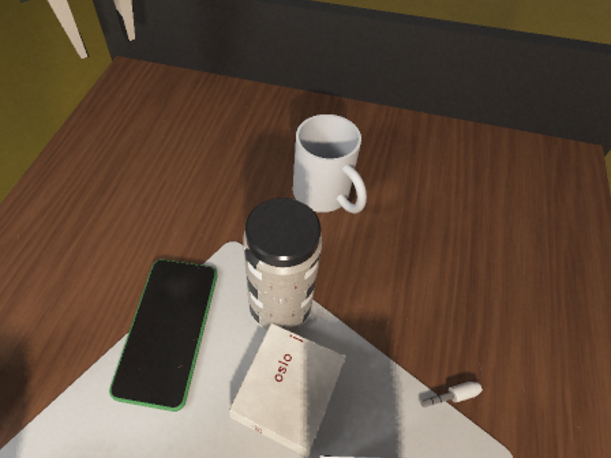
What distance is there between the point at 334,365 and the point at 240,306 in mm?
116

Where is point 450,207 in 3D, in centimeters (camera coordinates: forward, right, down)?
(56.4, 16.8, -2.5)

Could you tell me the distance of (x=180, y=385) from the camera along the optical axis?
418mm

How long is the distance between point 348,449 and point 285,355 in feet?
0.306

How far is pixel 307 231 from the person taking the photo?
1.171 feet

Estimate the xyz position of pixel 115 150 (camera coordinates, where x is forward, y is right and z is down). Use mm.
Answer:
(584, -249, -102)

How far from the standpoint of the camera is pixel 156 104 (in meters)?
0.637

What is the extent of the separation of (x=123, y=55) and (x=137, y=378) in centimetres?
50.5

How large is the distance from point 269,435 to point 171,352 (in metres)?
0.118

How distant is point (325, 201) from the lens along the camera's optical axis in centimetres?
53.1

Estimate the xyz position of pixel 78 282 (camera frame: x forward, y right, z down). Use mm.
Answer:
(477, -243, 58)

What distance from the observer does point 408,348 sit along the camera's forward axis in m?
0.465

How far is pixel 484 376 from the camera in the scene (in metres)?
0.455

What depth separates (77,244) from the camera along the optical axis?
503 millimetres

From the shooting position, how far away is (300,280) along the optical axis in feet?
1.222

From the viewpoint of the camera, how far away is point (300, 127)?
0.500 metres

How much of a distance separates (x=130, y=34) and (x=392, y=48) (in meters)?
0.314
